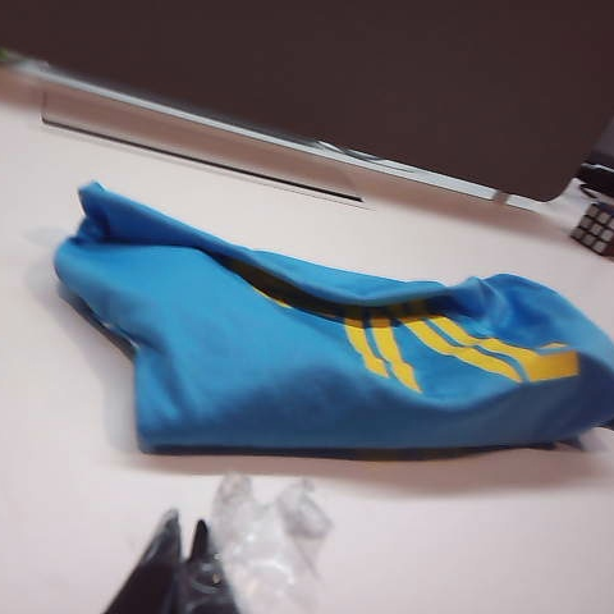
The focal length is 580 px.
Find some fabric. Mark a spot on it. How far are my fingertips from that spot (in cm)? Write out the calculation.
Where the fingertips would meet: at (186, 541), depth ≈ 9.5 cm
Fabric: at (265, 351), depth ≈ 31.0 cm
Ahead = object depth - fingertip depth = 31.0 - 9.5 = 21.5 cm
Right of the fingertips ≈ 2.1 cm
Down from the fingertips ≈ -1.5 cm
Total distance = sqrt(ahead^2 + right^2 + down^2) = sqrt(21.5^2 + 2.1^2 + (-1.5)^2) = 21.7 cm
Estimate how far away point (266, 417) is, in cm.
29.4
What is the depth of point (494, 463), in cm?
37.2
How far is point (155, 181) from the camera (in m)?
0.550
